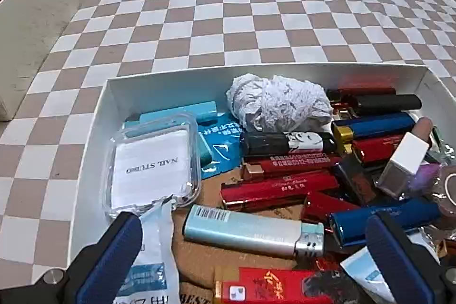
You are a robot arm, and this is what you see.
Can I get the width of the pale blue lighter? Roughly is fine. 2 centimetres
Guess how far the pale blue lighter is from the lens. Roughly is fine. 16 centimetres
